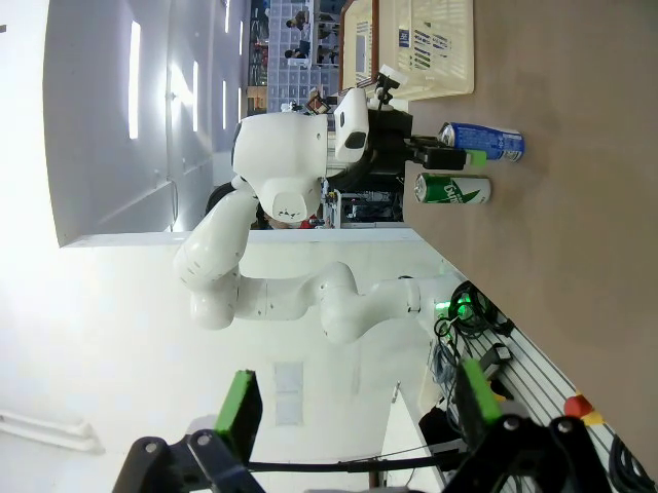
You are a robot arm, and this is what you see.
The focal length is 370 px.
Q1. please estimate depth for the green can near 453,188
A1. 23in.

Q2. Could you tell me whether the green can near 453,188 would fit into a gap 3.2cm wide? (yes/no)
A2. No.

